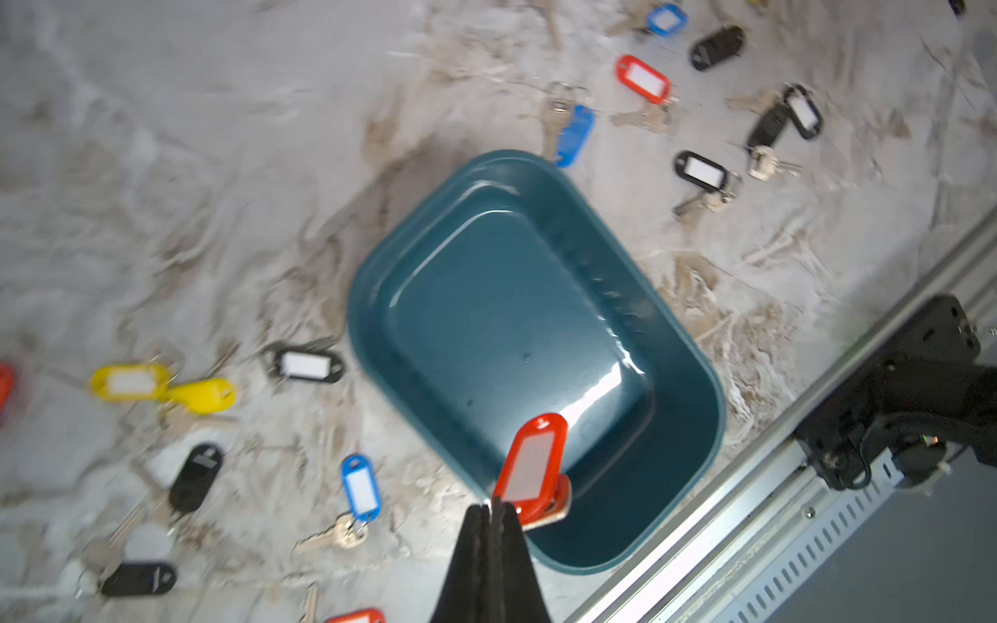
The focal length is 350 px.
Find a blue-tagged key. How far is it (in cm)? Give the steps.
Location: (358, 470)
Edge pixels: (353, 455), (369, 521)
Apparent size = √((369 - 353)² + (521 - 455)²) = 68 px
True size ≈ 4.9 cm
Depth = focal length × true size / apparent size = 350 × 4.9 / 68 = 25.2 cm
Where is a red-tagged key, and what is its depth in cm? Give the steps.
Location: (635, 72)
Edge pixels: (617, 61), (668, 96)
Apparent size = √((668 - 617)² + (96 - 61)²) = 62 px
True size ≈ 4.9 cm
Depth = focal length × true size / apparent size = 350 × 4.9 / 62 = 27.7 cm
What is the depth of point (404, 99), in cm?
25.7
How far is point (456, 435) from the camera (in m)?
0.259
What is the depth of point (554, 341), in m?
0.279
